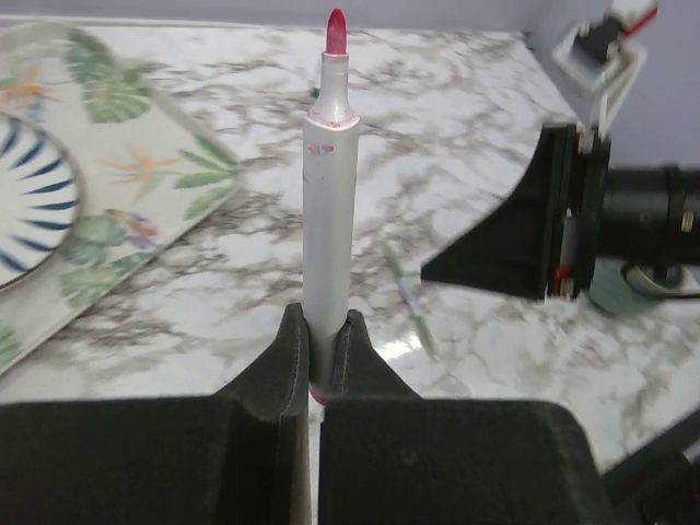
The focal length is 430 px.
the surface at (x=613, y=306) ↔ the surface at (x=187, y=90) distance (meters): 0.604
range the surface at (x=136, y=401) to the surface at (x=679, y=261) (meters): 0.278
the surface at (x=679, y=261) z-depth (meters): 0.231
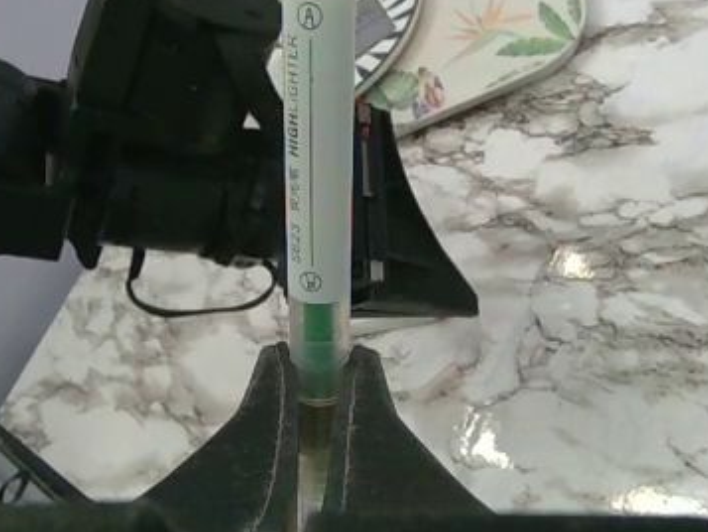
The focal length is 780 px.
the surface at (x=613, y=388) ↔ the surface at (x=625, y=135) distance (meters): 0.172
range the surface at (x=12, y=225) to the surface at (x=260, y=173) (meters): 0.105
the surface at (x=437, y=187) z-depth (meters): 0.575
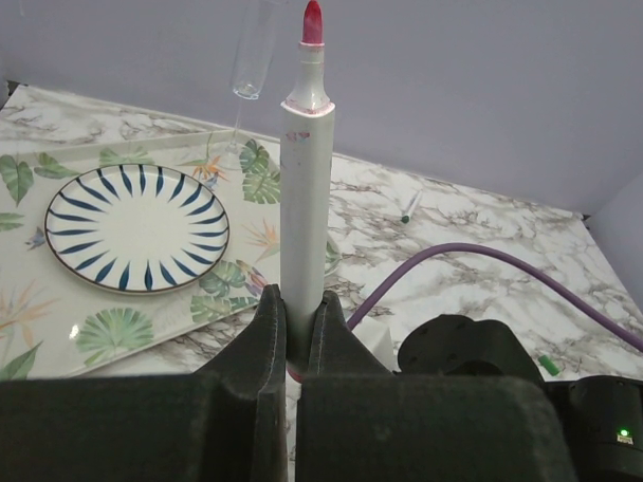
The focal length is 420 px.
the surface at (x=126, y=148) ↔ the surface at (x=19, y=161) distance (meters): 0.127
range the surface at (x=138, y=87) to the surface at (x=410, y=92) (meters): 0.444
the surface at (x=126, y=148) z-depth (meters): 0.593
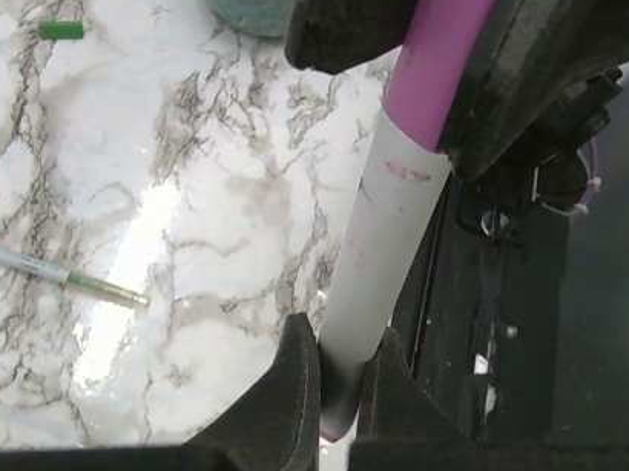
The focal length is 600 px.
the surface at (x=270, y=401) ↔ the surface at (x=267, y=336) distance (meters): 0.350
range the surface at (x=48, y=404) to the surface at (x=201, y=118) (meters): 0.241
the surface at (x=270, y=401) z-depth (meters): 0.094
